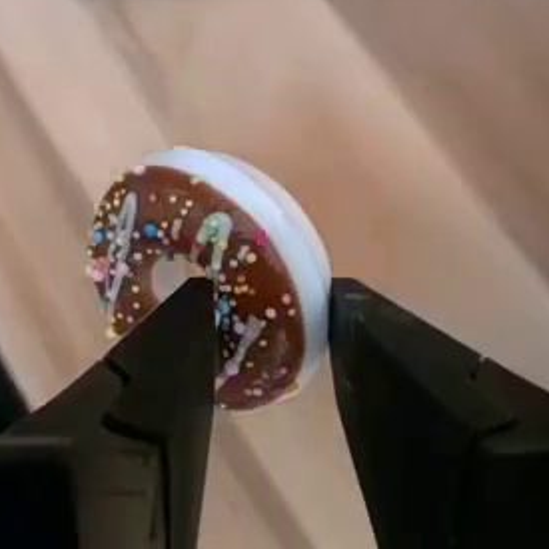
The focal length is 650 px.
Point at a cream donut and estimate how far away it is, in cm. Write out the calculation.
Position in the image: (194, 216)
Edge pixels: (102, 198), (326, 344)
Size in the image = √((326 - 102)² + (344 - 198)²) = 267 px
Actual size ≈ 4.6 cm
Depth = focal length · actual size / size in the image = 650 · 4.6 / 267 = 11.2 cm
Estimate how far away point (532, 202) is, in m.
0.11
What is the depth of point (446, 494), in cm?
6.4
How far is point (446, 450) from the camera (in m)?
0.06
